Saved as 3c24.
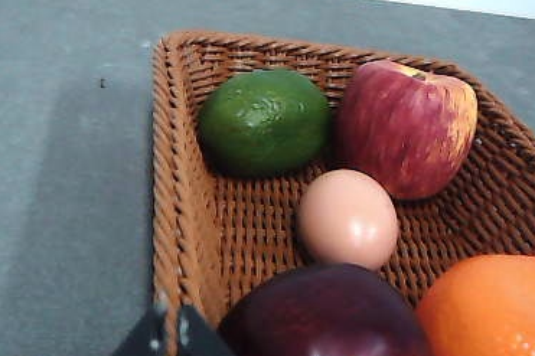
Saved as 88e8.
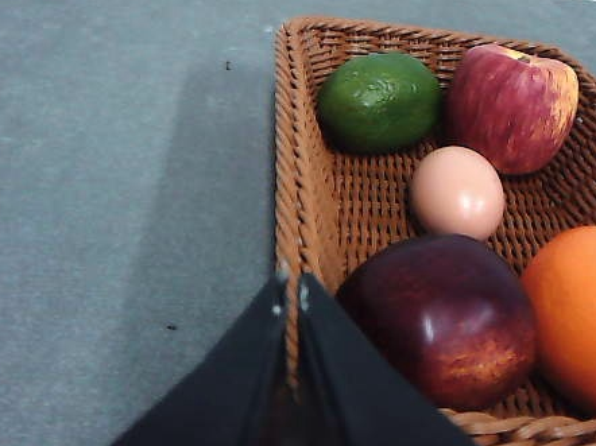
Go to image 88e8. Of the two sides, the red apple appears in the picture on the right.
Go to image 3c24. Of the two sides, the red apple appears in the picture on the right.
